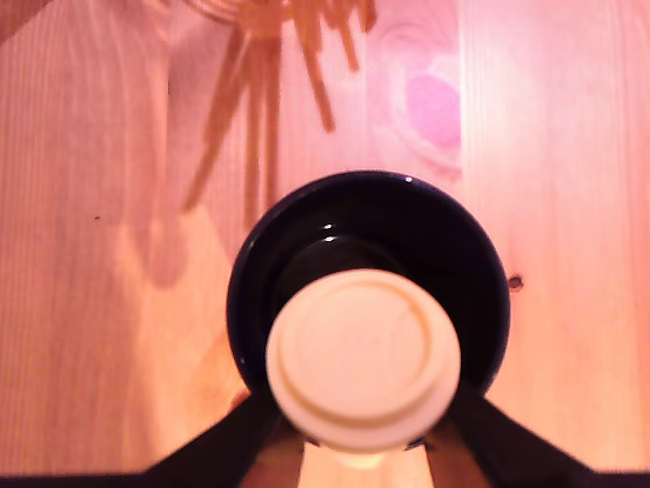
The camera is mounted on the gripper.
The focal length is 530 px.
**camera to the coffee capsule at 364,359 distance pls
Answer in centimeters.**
The camera is 9.2cm from the coffee capsule at 364,359.

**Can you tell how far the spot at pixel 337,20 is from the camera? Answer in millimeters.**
266mm or so.

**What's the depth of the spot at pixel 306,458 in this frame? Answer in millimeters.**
Estimated at 239mm.

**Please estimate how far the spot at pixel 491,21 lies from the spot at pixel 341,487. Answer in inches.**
I'd say 9.4in.

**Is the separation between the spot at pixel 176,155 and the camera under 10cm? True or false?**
false

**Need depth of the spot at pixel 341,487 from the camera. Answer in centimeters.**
Around 23.9cm.

